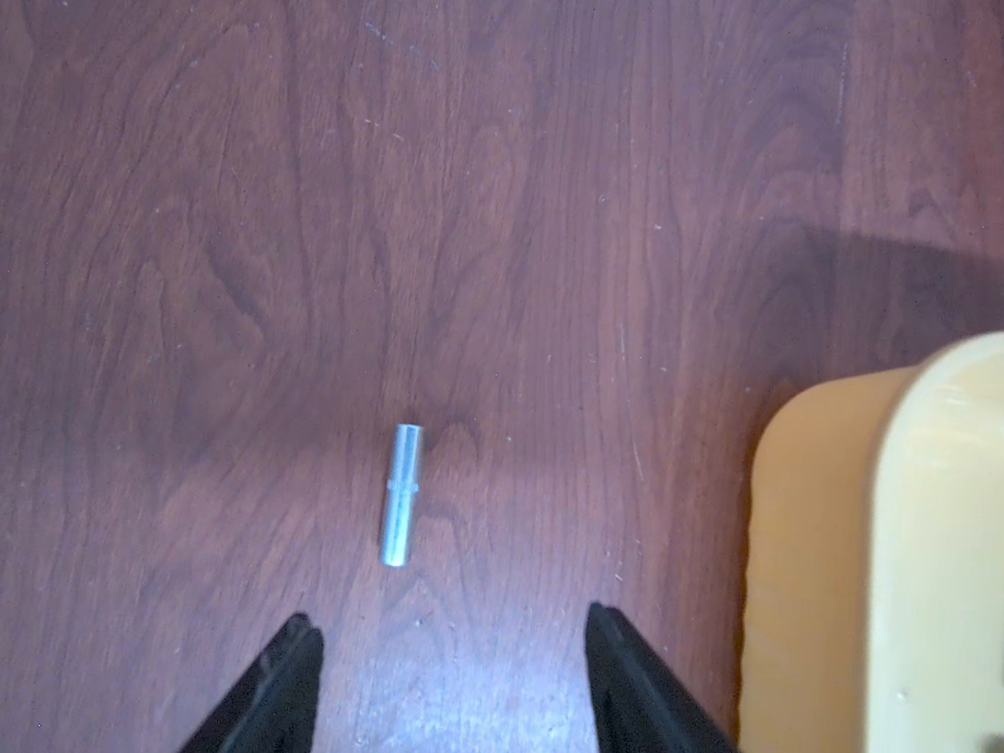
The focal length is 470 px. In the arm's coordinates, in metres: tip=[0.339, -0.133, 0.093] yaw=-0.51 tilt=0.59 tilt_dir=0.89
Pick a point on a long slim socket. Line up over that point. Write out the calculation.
Long slim socket: pixel (406, 459)
Going straight down, the gripper lands at: (437, 521)
Error right in the image ~ -0.012 m
Error up in the image ~ 0.023 m
Image right, in the arm's axes = (cos(yaw), sin(yaw)) = (cos(-0.51), sin(-0.51)) = (0.873, -0.488)
Image up, in the arm's axes = (-sin(yaw), cos(yaw)) = (0.488, 0.873)
Move = error right * image right + error up * image up = -0.012 * (0.873, -0.488) + 0.023 * (0.488, 0.873) = (0.001, 0.026) m
Target = tip + move = (0.339, -0.133) + (0.001, 0.026) = (0.340, -0.107) m
Distance to move = sqrt(0.001**2 + 0.026**2) = 0.026 m
Lined up to begin with (within 0.02 m)? 0.026 >= 0.02, so no
